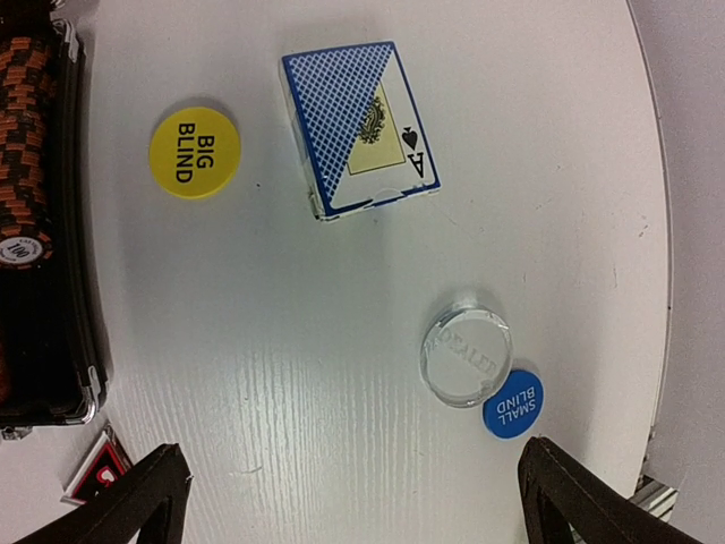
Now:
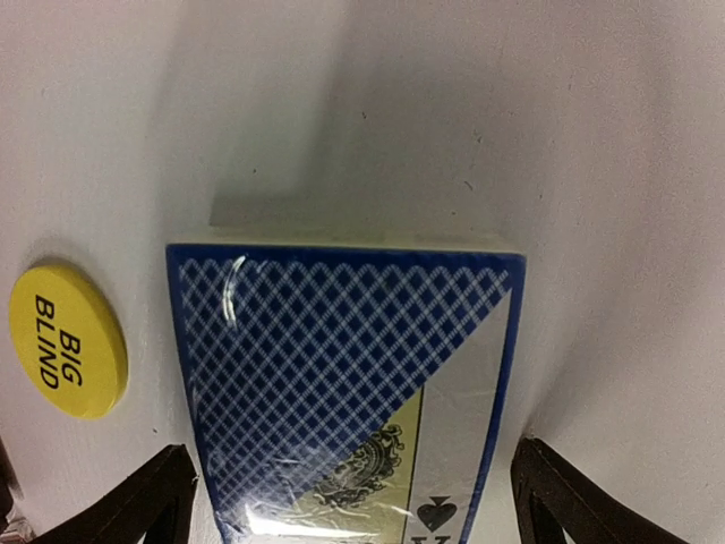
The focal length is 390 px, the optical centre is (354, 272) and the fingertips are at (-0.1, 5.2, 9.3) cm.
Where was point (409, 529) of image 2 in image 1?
[404, 150]
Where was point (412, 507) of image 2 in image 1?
[399, 136]
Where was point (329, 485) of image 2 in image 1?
[364, 130]
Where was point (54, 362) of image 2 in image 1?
[191, 160]
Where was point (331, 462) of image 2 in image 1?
[361, 118]
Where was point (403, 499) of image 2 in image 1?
[394, 132]
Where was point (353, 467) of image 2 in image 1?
[370, 118]
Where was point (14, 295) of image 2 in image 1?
[156, 135]
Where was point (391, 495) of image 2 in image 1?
[389, 130]
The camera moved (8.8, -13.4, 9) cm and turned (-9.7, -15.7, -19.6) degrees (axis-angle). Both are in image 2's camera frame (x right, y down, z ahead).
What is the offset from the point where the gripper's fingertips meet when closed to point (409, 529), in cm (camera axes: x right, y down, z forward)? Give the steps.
In image 1: (404, 150)
Lens distortion: too large to triangulate
Depth ≈ 7.7 cm
Right of the camera ≈ 1.3 cm
Down from the camera ≈ 6.0 cm
Offset = (right, down, depth) - fingertips = (1.3, 6.0, 7.7) - (-0.1, 5.2, 9.3) = (1.4, 0.8, -1.6) cm
Is that point where the fingertips would close? yes
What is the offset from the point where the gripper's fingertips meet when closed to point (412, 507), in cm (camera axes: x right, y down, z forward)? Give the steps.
In image 1: (399, 136)
Lens distortion: too large to triangulate
Depth ≈ 7.5 cm
Right of the camera ≈ 1.3 cm
Down from the camera ≈ 5.2 cm
Offset = (right, down, depth) - fingertips = (1.3, 5.2, 7.5) - (-0.1, 5.2, 9.3) = (1.4, 0.0, -1.8) cm
Is that point where the fingertips would close? yes
